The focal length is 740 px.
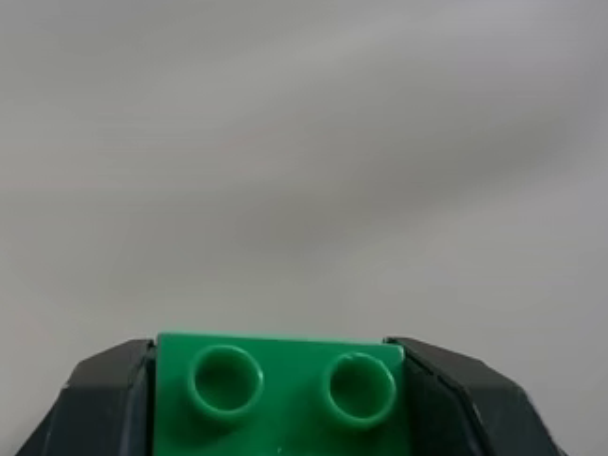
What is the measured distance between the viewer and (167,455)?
0.272 ft

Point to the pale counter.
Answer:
(182, 111)

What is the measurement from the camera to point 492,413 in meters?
0.08

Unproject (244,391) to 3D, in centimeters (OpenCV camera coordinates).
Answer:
(-0.7, 1.9, 8.7)

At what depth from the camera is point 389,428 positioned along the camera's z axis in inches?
3.51

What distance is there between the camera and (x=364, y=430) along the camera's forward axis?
8.7 centimetres

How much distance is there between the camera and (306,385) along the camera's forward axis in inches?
3.53

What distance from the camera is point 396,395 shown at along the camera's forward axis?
92mm

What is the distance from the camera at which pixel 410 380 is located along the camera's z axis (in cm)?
9.1

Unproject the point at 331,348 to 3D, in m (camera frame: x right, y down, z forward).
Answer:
(0.003, 0.015, 0.092)

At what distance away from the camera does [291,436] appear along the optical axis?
0.284 ft

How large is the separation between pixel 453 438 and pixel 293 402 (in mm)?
20
